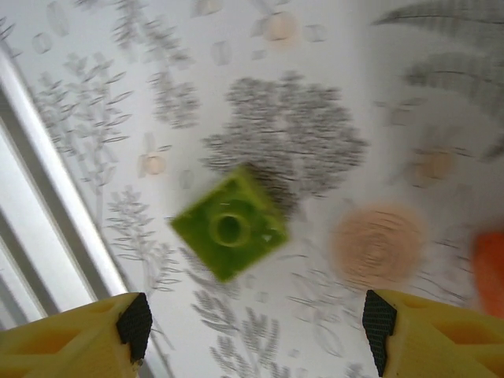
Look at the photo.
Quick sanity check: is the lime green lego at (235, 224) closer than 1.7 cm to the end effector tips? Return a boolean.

False

